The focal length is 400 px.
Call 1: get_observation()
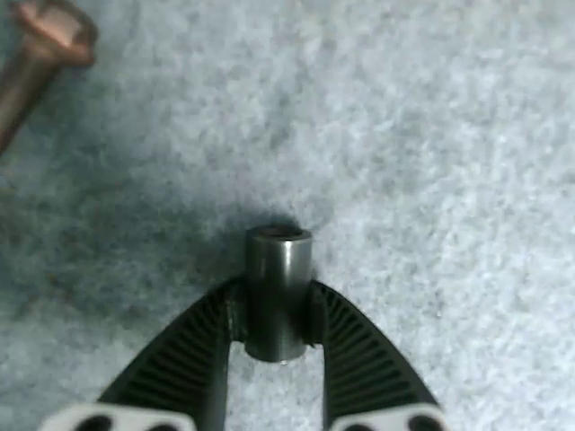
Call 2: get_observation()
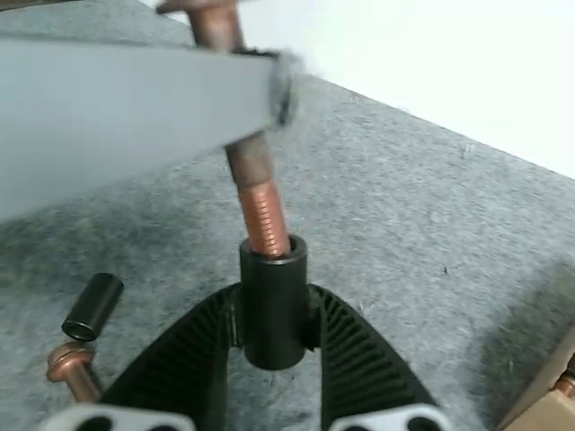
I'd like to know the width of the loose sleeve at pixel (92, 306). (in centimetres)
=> 1.8
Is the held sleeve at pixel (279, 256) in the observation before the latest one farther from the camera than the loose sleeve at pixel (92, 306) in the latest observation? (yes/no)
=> No.
